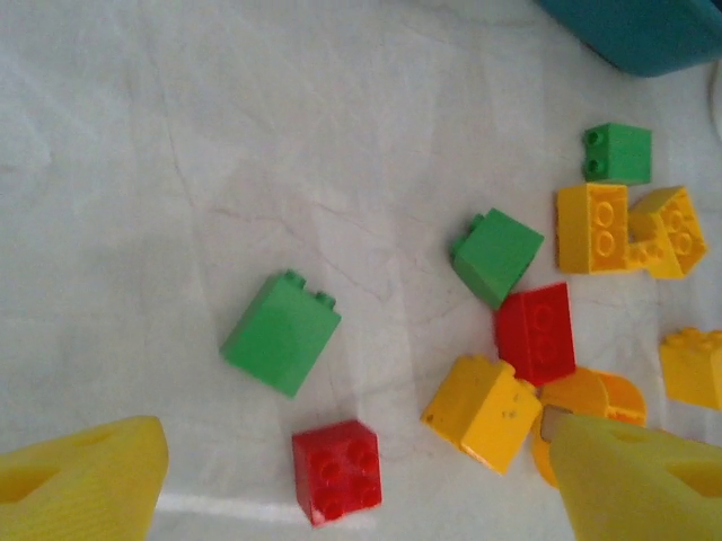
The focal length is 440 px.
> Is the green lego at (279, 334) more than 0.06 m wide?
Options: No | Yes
No
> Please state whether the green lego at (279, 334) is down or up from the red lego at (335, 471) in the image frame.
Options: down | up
up
